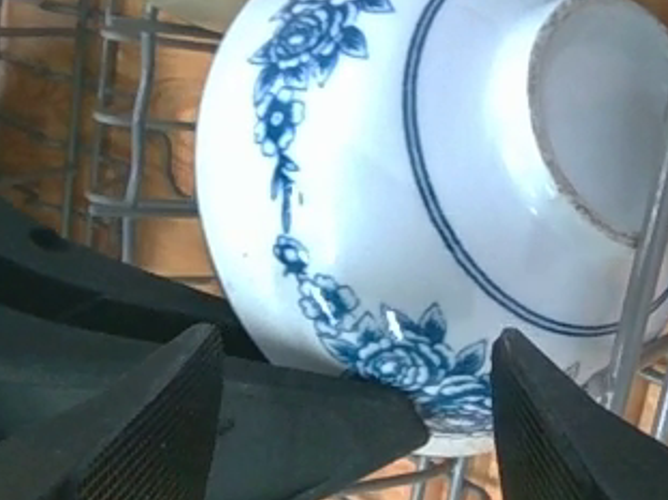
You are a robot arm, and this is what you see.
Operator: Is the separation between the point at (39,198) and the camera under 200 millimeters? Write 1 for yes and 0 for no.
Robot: 0
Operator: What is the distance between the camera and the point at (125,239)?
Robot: 379 millimeters
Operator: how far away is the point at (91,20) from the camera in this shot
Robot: 391 millimeters
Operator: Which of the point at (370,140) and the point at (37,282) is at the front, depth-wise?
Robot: The point at (370,140)
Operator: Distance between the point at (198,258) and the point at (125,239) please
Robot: 33 millimeters
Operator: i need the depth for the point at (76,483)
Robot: 85 millimeters
